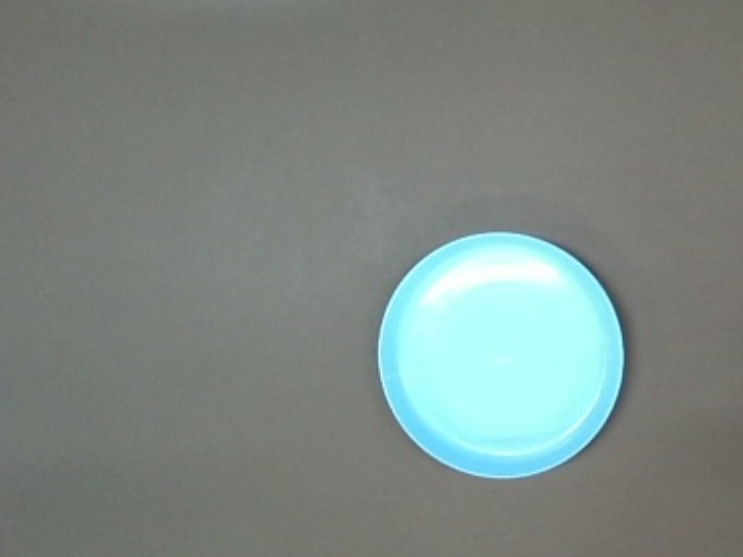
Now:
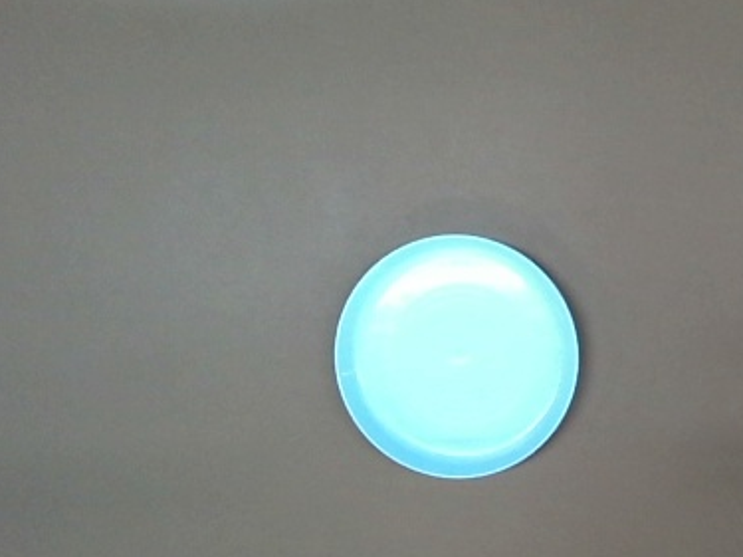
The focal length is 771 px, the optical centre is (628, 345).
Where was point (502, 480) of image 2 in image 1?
[548, 479]
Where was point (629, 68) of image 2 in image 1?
[666, 56]
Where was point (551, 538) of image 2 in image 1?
[599, 535]
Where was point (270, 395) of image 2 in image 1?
[315, 398]
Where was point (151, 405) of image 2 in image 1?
[199, 411]
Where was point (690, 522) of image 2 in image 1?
[740, 517]
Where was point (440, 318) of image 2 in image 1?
[482, 316]
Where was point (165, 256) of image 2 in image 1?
[208, 262]
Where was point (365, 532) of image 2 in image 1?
[413, 533]
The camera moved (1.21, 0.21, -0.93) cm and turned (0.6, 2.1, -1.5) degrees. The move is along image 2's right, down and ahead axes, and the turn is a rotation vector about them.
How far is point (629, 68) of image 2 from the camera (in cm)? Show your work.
In image 1: (666, 56)
Lens distortion: small
With the camera's turn undone = (666, 56) rotated by (-0.6, -2.1, 1.5) degrees = (645, 66)
Disparity in x = 645 − 629 = 16 px
Pixels from centre = 645 − 628 = 17 px
Depth = (focal length × move right − pixels from centre × move ahead) ÷ disparity = (771 × 1.21 − 17 × (-0.93)) ÷ 16 = (932.91 − (-15.81)) ÷ 16 = 948.72 ÷ 16 = 59.3 cm
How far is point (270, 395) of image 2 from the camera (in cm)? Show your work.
In image 1: (315, 398)
Lens distortion: small
With the camera's turn undone = (315, 398) rotated by (-0.6, -2.1, 1.5) degrees = (280, 398)
Disparity in x = 280 − 270 = 10 px
Pixels from centre = 280 − 628 = -348 px
Depth = (focal length × move right − pixels from centre × move ahead) ÷ disparity = (771 × 1.21 − (-348) × (-0.93)) ÷ 10 = (932.91 − 323.64) ÷ 10 = 609.27 ÷ 10 = 60.9 cm
